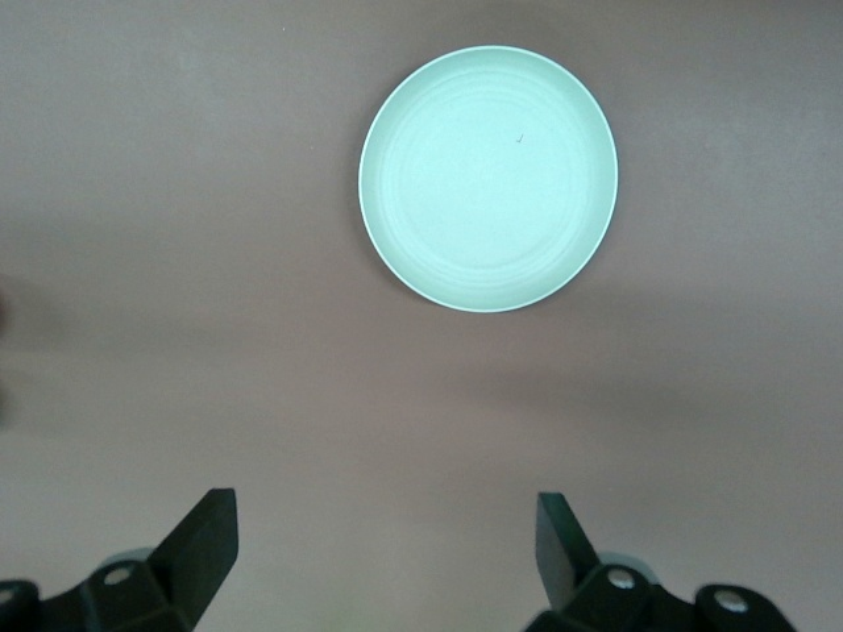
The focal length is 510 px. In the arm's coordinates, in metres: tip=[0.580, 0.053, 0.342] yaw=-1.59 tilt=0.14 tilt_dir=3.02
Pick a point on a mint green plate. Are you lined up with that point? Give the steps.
Mint green plate: at (490, 161)
Spot straight below the gripper: (414, 291)
Offset right in the image ≈ 0.071 m
Offset up in the image ≈ 0.120 m
Image right, in the arm's axes = (cos(yaw), sin(yaw)) = (cos(-1.59), sin(-1.59)) = (-0.019, -1.000)
Image up, in the arm's axes = (-sin(yaw), cos(yaw)) = (1.000, -0.019)
Move = offset right * image right + offset up * image up = 0.071 * (-0.019, -1.000) + 0.120 * (1.000, -0.019) = (0.119, -0.073) m
Target = tip + move = (0.580, 0.053) + (0.119, -0.073) = (0.699, -0.020) m
Distance to move = sqrt(0.119^2 + (-0.073)^2) = 0.140 m
Lined up (within 0.02 m)? 0.140 >= 0.02, so no
